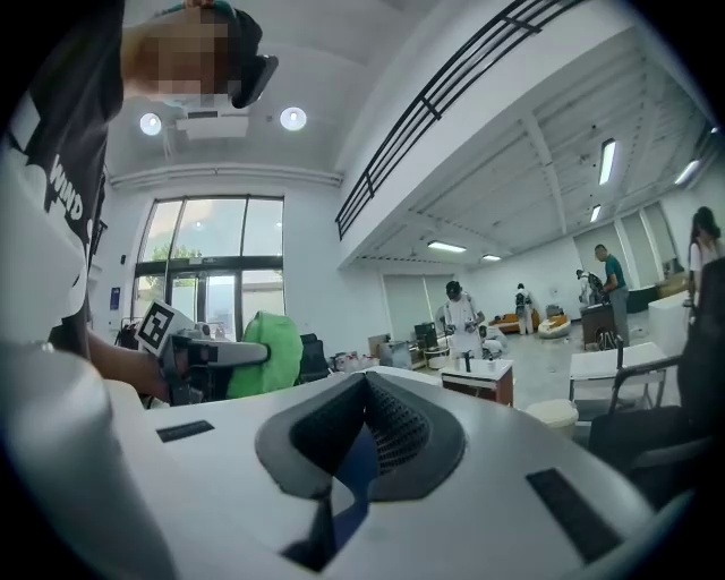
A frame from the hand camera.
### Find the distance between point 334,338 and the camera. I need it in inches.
Approx. 142.0 inches

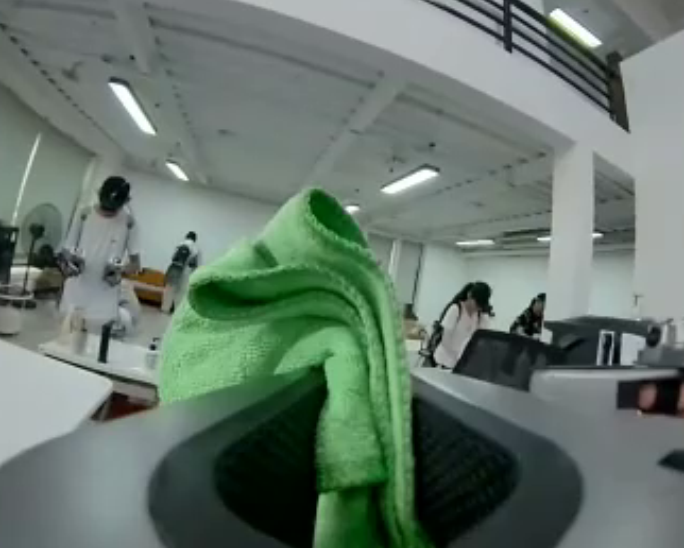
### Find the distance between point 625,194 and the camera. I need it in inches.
Approx. 124.1 inches

